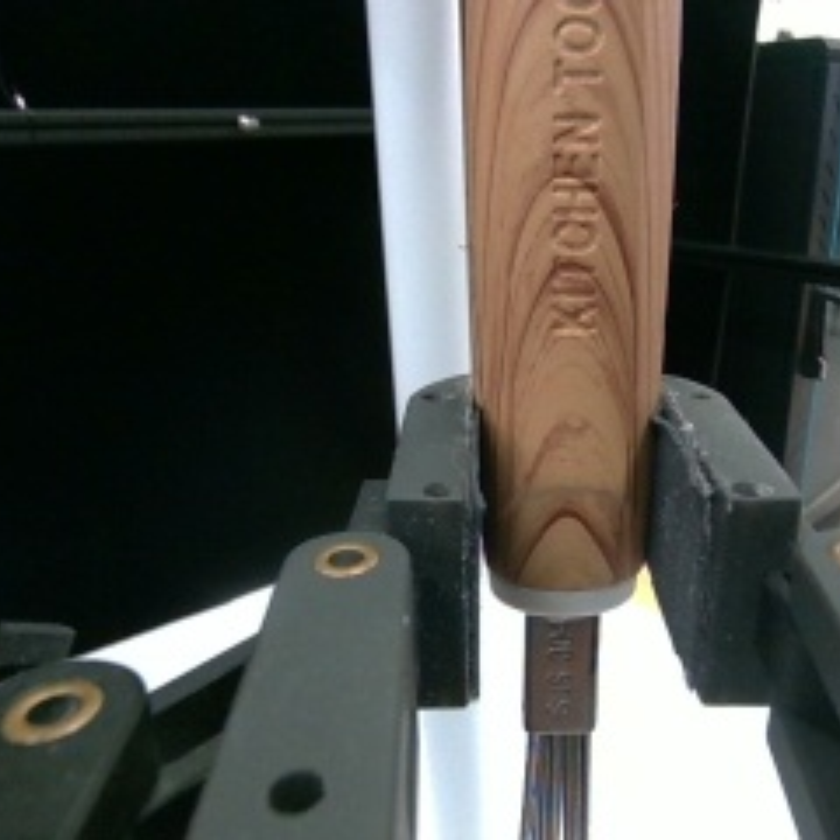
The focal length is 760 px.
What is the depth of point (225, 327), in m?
1.179
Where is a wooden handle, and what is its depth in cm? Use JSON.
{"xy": [572, 61], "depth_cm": 8.3}
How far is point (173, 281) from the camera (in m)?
1.112
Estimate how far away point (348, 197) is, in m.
1.247
